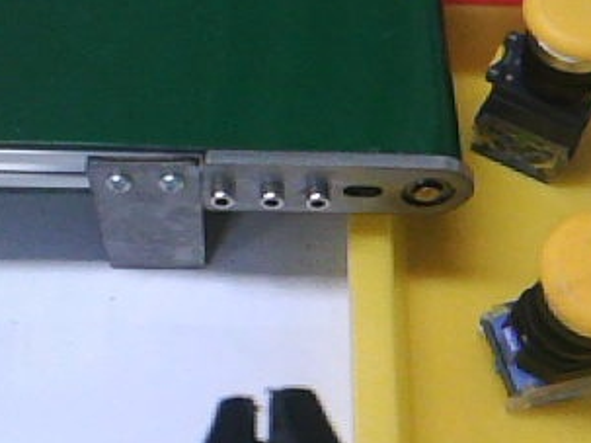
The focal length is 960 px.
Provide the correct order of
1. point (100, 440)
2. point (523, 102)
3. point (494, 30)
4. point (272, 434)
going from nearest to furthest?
point (272, 434), point (100, 440), point (523, 102), point (494, 30)

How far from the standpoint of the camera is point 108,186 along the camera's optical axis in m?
0.287

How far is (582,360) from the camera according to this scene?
0.928 feet

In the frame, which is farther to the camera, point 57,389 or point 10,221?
point 10,221

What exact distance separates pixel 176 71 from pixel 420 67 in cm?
7.6

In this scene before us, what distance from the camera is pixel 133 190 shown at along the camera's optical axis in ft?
0.948

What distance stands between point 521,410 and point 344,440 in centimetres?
5.9

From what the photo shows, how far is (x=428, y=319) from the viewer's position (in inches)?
13.12

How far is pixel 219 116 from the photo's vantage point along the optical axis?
0.286 m

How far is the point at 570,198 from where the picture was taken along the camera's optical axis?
14.20 inches

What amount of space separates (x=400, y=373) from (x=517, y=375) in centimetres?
3.6

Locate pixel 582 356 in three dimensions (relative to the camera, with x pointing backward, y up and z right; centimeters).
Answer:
(-28.1, -3.9, 8.2)

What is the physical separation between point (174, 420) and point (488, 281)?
0.392ft

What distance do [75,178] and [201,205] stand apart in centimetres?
3.9

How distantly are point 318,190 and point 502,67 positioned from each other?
93 millimetres

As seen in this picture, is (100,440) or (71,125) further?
(100,440)

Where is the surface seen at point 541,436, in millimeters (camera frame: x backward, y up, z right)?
(-315, -69, 79)

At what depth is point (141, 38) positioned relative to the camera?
29.8 cm

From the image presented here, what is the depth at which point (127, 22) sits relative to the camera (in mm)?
301

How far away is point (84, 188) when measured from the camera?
292 mm

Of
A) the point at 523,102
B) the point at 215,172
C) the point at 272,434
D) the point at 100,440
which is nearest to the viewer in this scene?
the point at 272,434

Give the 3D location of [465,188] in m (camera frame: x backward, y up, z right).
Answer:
(-0.290, 0.010, 0.051)

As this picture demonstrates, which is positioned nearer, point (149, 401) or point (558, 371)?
point (558, 371)
